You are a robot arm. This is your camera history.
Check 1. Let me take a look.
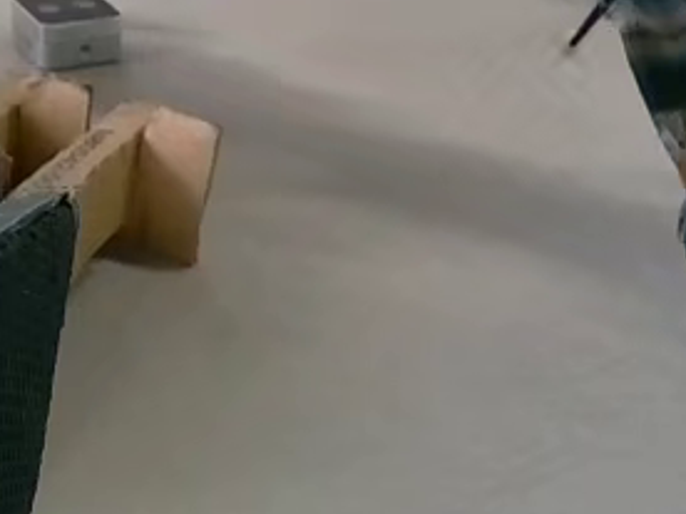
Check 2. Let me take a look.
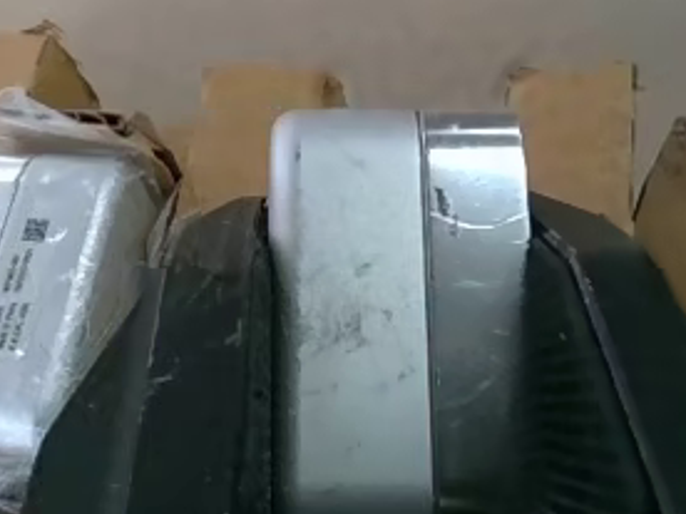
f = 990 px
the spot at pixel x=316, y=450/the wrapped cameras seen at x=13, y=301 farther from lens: wrapped cameras seen at x=13, y=301
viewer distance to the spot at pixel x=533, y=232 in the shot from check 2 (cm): 8
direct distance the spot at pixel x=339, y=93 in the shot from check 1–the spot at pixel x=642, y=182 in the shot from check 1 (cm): 13
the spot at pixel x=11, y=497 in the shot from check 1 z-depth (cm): 8
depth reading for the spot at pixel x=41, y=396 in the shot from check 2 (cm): 12
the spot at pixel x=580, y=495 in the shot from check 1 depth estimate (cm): 26
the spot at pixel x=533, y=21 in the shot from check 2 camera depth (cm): 19
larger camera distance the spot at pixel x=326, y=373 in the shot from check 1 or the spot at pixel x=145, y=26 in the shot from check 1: spot at pixel x=145, y=26 in the shot from check 1
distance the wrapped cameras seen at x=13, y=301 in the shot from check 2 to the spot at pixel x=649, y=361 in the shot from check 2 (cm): 9
